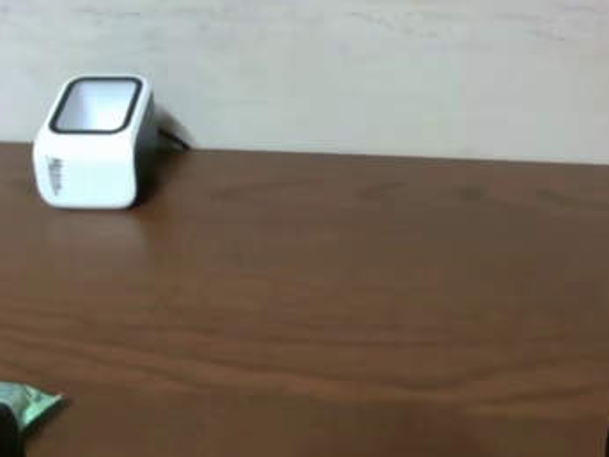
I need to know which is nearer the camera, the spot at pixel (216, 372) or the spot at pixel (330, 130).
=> The spot at pixel (216, 372).
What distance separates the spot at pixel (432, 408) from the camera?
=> About 30.7 cm.
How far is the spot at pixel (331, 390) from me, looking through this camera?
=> About 31.9 cm.
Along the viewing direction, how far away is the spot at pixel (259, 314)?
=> About 37.8 cm.
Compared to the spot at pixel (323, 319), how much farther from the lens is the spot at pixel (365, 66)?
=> About 19.2 cm.
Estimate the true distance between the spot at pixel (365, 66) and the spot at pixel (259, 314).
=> About 29.9 cm.
